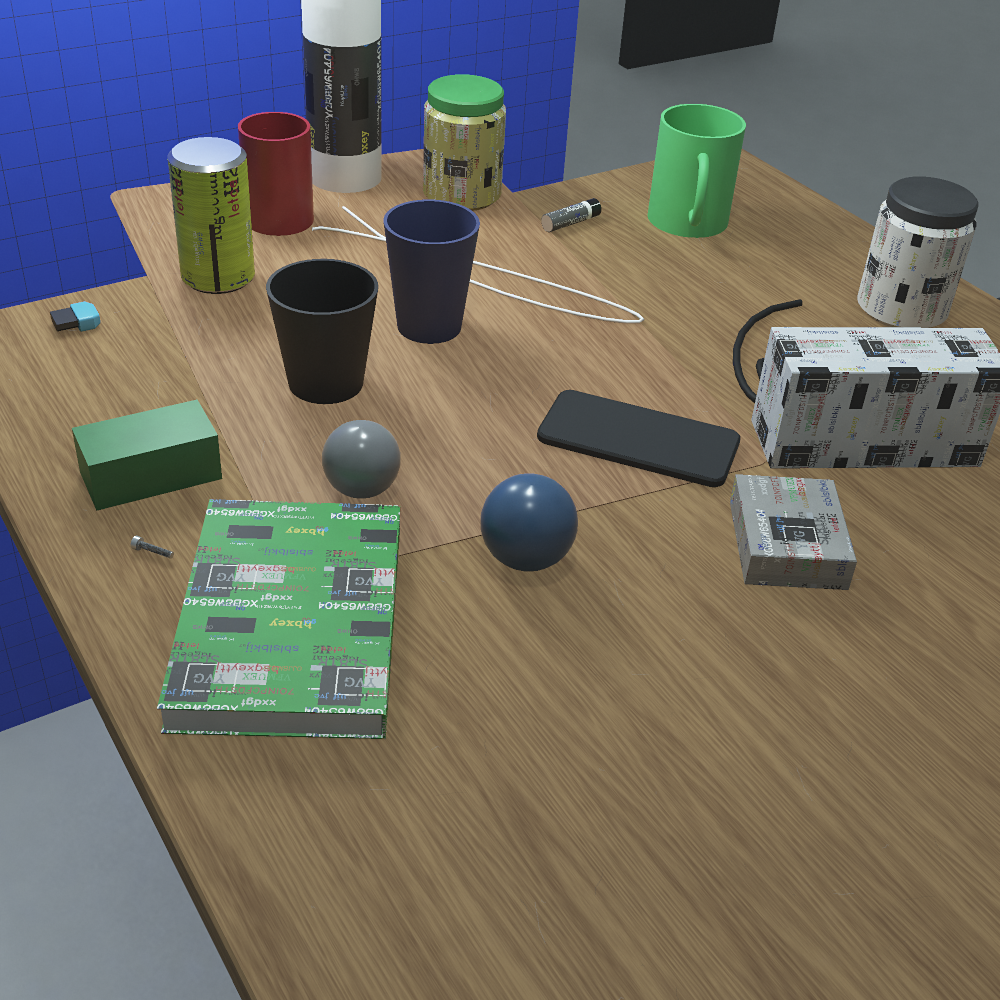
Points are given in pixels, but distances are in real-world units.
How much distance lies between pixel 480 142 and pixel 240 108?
38.4cm

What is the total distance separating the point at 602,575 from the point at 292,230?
545 millimetres

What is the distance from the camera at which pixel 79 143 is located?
1427 millimetres

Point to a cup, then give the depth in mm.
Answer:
(430, 266), 1060 mm

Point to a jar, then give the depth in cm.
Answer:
[464,141], 126.2 cm

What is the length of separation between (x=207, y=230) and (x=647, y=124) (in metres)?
2.75

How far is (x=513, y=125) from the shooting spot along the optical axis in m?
1.73

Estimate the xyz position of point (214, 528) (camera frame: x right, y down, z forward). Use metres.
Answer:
(-0.193, 0.019, 0.881)

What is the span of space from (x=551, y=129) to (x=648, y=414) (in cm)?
84.9

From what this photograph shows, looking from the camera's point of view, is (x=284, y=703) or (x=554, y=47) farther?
(x=554, y=47)

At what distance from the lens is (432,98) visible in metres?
1.26

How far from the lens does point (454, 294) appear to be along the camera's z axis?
108.9cm

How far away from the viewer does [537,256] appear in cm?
125.0

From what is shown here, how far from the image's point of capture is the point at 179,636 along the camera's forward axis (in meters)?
0.80

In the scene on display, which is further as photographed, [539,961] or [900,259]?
[900,259]

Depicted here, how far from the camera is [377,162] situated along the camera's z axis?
1.34 metres

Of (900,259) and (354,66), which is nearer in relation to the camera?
(900,259)

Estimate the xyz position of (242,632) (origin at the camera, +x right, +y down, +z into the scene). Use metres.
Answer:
(-0.159, 0.082, 0.806)

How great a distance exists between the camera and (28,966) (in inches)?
61.76
